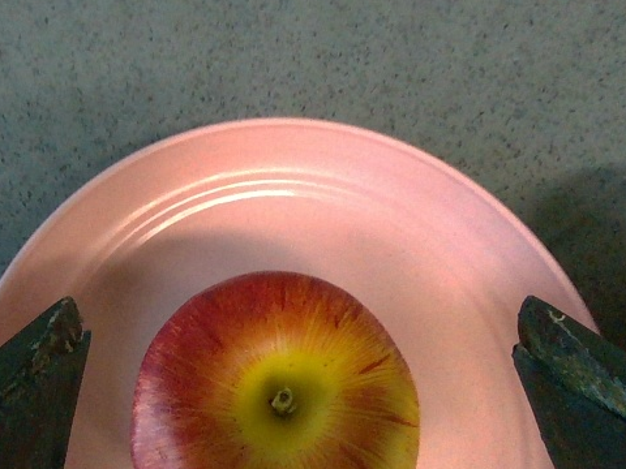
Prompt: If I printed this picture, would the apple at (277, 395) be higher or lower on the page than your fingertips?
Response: lower

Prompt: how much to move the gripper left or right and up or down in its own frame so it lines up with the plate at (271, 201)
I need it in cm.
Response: right: 0.2 cm, down: 3.5 cm

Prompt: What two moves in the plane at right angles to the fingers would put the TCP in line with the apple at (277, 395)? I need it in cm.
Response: left: 0.1 cm, down: 2.9 cm

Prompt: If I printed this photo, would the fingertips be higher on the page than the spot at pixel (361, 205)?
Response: no

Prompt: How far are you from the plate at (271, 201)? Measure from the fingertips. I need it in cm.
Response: 10.6 cm

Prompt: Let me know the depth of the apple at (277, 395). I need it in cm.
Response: 11.8 cm

